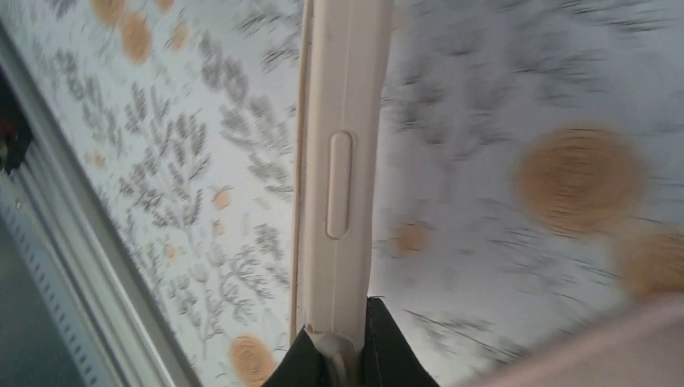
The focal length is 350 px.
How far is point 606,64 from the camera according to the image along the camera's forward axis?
0.113 meters

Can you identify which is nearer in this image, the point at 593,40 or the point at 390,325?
the point at 390,325

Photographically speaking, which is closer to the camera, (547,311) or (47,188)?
(547,311)

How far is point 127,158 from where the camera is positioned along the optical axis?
0.246 meters

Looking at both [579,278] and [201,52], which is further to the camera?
[201,52]

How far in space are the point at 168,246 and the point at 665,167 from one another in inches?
10.39

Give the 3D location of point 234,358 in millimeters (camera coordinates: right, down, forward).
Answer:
(-72, 106, 226)

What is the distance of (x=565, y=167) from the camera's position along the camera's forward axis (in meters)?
0.123

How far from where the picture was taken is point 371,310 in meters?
0.082

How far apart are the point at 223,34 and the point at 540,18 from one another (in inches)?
5.99

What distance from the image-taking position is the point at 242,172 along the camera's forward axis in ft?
0.643

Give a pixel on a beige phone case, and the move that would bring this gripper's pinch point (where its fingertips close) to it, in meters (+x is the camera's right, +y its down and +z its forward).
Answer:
(342, 121), offset (-0.002, -0.045, -0.044)

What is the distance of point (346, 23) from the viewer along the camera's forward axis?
0.158ft

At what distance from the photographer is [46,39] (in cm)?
27.0

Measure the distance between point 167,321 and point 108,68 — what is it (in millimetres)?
186

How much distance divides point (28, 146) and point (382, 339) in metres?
0.381

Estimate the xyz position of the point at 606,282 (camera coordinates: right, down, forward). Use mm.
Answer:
(94, 31, 123)

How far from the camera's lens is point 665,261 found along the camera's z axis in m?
0.114
